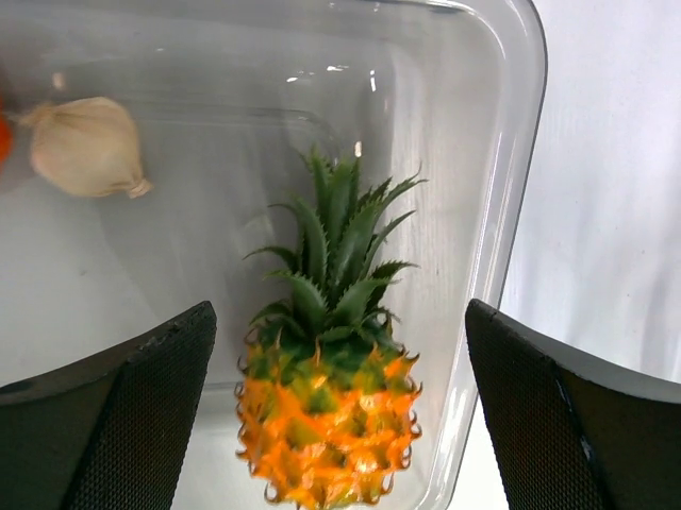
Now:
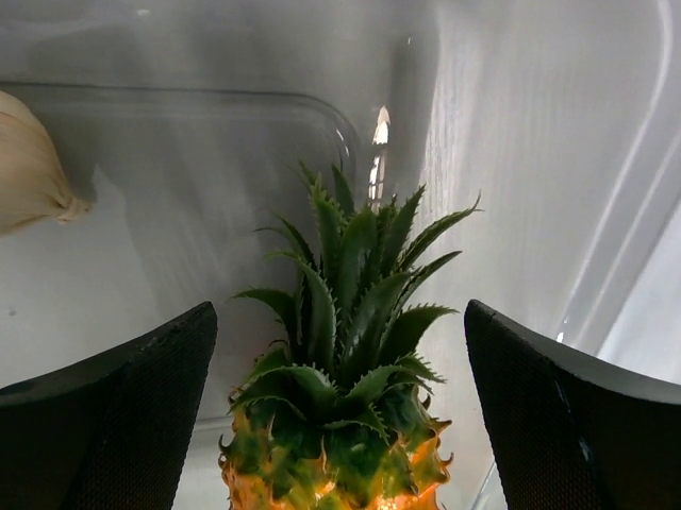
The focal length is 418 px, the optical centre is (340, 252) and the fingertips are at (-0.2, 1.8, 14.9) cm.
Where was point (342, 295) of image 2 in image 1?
[330, 230]
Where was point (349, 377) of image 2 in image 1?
[336, 298]
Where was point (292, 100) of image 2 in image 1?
[298, 116]
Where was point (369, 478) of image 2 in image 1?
[352, 374]
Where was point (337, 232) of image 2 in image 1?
[326, 184]
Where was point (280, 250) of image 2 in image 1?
[287, 222]
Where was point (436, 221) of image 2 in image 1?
[398, 185]
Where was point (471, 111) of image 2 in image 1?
[422, 124]
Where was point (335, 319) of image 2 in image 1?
[326, 250]
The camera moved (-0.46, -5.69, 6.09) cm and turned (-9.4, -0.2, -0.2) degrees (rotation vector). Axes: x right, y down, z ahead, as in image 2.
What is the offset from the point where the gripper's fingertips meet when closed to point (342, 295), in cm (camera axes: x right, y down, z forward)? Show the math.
In image 1: (330, 230)
Lens distortion: small
With the camera's turn undone = (330, 230) rotated by (9.4, 0.2, 0.2) degrees = (331, 160)
Parallax in y = 160 - 295 = -135 px
Pixels from centre = 160 - 252 = -92 px
Depth = (focal length * move down - pixels from centre * move ahead) / parallax = (418 * (-5.69) - (-92) * 6.09) / (-135) = (-2378.42 - (-560.28)) / (-135) = -1818.14 / (-135) = 13.5 cm
Right of the camera = (x - centre x) * depth / focal length = (342 - 340) * 13.5 / 418 = 0.1 cm
Down from the camera = (y - centre y) * depth / focal length = (295 - 252) * 13.5 / 418 = 1.4 cm
From the fingertips = (right, down, depth) - fingertips = (0.1, 1.4, 13.5) - (-0.2, 1.8, 14.9) = (0.3, -0.4, -1.4) cm
Between the fingers? maybe
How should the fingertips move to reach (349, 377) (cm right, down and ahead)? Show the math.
In image 1: (336, 298)
Lens distortion: small
With the camera's turn undone = (336, 298) rotated by (9.4, 0.2, 0.2) degrees = (337, 229)
Parallax in y = 229 - 377 = -148 px
Pixels from centre = 229 - 252 = -23 px
Depth = (focal length * move down - pixels from centre * move ahead) / parallax = (418 * (-5.69) - (-23) * 6.09) / (-148) = (-2378.42 - (-140.07)) / (-148) = -2238.35 / (-148) = 15.1 cm
Right of the camera = (x - centre x) * depth / focal length = (349 - 340) * 15.1 / 418 = 0.3 cm
Down from the camera = (y - centre y) * depth / focal length = (377 - 252) * 15.1 / 418 = 4.5 cm
From the fingertips = (right, down, depth) - fingertips = (0.3, 4.5, 15.1) - (-0.2, 1.8, 14.9) = (0.5, 2.7, 0.2) cm
Between the fingers? no
